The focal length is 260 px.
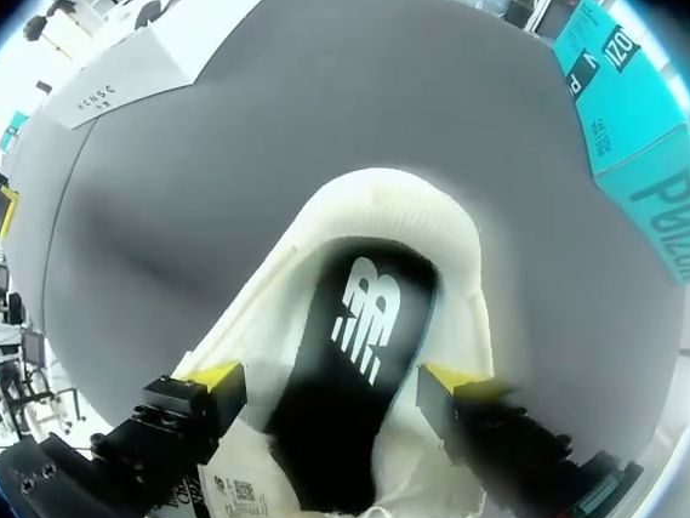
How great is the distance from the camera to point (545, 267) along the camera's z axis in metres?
0.158

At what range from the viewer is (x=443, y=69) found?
0.184 m

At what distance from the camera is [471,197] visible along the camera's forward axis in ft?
0.550

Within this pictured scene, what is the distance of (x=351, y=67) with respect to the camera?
188 mm

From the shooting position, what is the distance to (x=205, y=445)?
0.058 metres

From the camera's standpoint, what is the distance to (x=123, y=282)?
0.174 m

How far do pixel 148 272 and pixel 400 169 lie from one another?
221 millimetres

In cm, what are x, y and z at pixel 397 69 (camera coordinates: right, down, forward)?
(4.9, -17.5, 18.5)

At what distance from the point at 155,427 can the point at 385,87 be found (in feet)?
0.836

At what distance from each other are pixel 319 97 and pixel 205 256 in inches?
6.20

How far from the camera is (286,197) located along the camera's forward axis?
0.569 ft

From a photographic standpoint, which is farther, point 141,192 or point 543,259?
point 141,192

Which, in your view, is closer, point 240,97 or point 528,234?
point 528,234

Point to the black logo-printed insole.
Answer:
[361, 331]

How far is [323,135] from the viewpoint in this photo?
0.179 meters

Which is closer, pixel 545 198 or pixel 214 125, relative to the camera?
pixel 545 198

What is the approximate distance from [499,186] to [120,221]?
0.344m

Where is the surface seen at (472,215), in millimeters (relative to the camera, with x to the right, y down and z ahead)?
(91, -32, 166)
